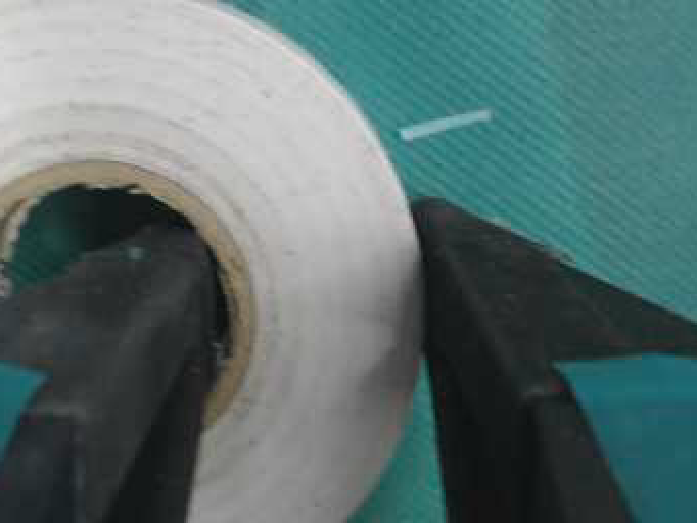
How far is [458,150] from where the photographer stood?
16.8 cm

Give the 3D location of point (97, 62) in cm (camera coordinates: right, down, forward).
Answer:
(-2.8, -2.2, 14.1)

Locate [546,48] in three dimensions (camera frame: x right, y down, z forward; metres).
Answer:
(0.025, -0.027, 0.167)

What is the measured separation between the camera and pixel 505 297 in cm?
11.2

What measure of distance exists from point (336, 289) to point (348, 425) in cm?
1.7

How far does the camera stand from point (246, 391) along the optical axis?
5.98 inches

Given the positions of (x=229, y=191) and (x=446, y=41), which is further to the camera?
(x=446, y=41)

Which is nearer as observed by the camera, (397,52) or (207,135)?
(207,135)

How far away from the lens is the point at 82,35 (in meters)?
0.141

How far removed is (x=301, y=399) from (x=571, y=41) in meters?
0.058

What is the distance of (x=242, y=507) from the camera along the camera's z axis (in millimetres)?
155

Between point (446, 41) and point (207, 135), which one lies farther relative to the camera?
point (446, 41)

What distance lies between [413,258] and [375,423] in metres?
0.021

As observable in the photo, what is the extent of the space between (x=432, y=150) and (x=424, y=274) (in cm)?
2.6

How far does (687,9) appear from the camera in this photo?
0.554 feet

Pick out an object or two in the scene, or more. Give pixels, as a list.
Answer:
- tape (80, 238)

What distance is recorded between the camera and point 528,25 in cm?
16.6

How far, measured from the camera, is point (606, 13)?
16.7cm
